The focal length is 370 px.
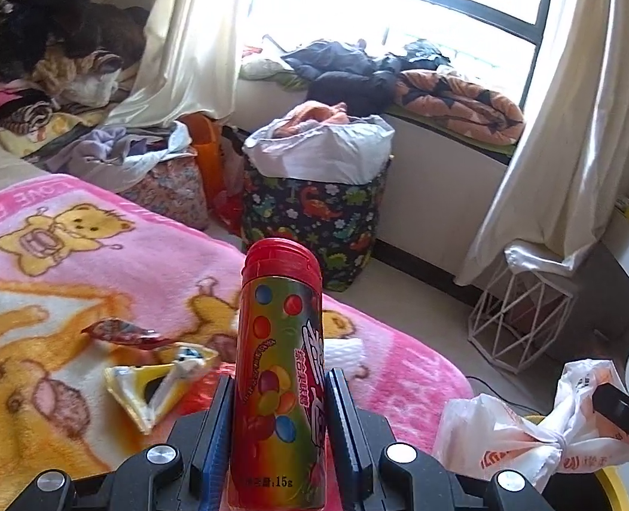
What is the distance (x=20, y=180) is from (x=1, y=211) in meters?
0.17

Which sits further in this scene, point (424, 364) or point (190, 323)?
point (424, 364)

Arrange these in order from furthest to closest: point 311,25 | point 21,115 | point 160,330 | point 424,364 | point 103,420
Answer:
1. point 311,25
2. point 21,115
3. point 424,364
4. point 160,330
5. point 103,420

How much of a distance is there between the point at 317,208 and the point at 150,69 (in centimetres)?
105.5

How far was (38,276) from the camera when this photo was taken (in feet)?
1.25

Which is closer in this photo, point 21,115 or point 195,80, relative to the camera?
point 21,115

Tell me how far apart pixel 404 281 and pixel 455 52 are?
1.40 meters

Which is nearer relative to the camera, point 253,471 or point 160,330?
point 253,471

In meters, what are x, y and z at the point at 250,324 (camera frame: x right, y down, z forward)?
(-0.020, 0.021, 0.112)

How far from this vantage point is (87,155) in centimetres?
112.3

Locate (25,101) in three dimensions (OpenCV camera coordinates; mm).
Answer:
(-1137, -682, 1060)

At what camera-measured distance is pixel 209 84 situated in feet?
5.06

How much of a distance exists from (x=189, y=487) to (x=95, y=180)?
1.32m

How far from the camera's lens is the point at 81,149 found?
1128 mm

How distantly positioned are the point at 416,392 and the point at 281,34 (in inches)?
80.45

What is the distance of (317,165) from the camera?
1137mm

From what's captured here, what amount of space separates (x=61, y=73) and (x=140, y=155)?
0.58 metres

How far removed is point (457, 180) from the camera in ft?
4.62

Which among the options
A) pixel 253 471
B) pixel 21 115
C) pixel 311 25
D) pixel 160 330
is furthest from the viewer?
pixel 311 25

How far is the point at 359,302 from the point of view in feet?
4.56

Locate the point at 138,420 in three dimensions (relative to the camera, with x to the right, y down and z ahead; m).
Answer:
(-0.136, 0.127, 0.242)

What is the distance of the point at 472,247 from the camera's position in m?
1.34

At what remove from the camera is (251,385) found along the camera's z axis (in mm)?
100
